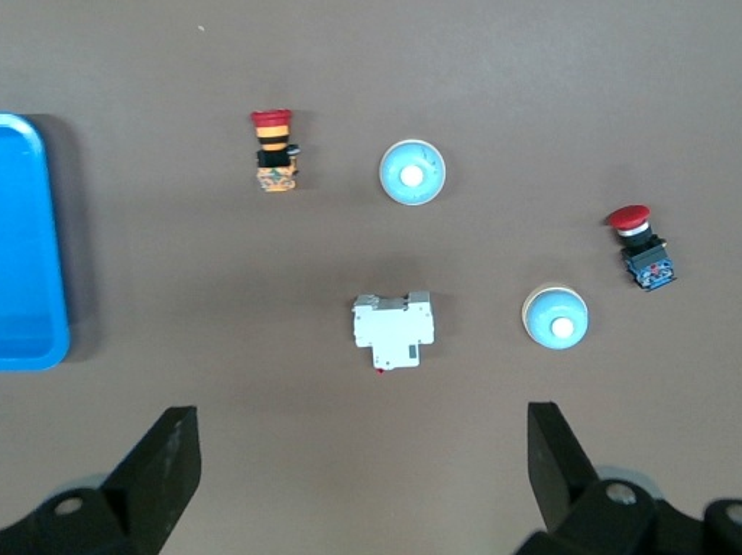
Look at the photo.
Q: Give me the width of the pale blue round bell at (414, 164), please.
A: I'd say 6.1 centimetres.
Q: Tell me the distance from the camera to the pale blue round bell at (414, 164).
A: It's 51.2 centimetres away.
